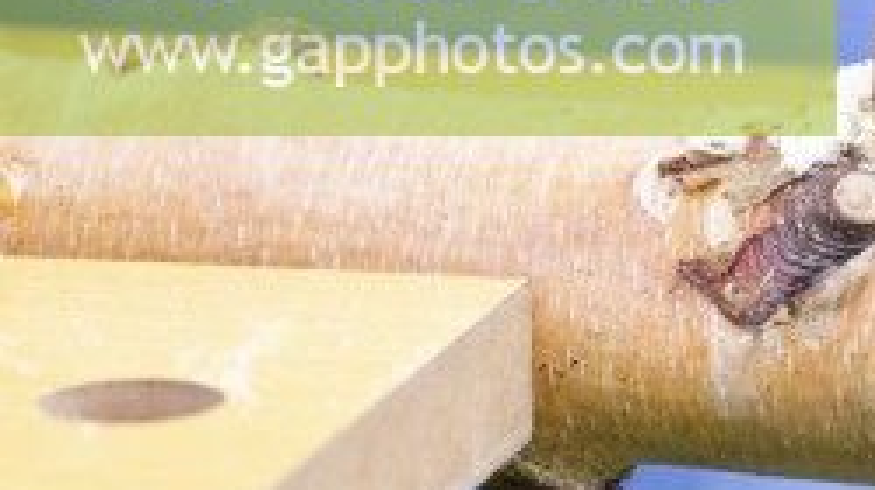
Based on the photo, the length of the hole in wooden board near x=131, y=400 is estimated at 2.0 cm.
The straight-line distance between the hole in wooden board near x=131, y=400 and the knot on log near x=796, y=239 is 8.2 cm.
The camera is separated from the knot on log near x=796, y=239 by 79.4 cm.
